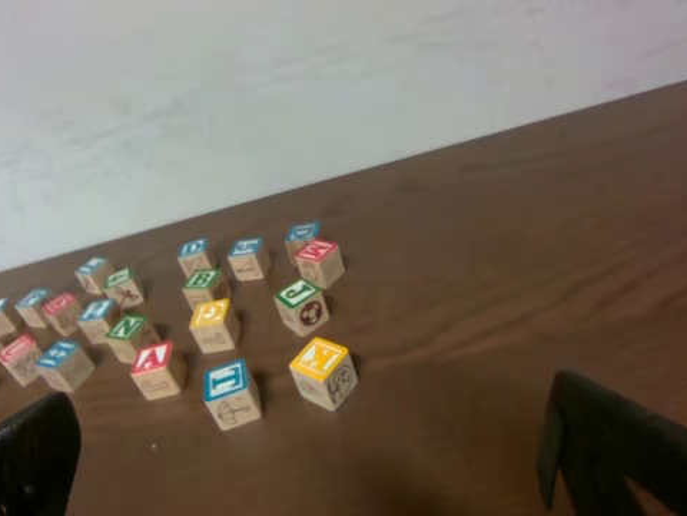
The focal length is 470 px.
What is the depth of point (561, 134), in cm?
54.2
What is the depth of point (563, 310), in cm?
31.9
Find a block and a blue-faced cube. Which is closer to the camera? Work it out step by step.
Block: at (324, 373), depth ≈ 29.1 cm
Blue-faced cube: at (63, 364), depth ≈ 38.4 cm
Comparison: 29.1 < 38.4
Closer to the camera: block
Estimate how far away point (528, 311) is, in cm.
32.7
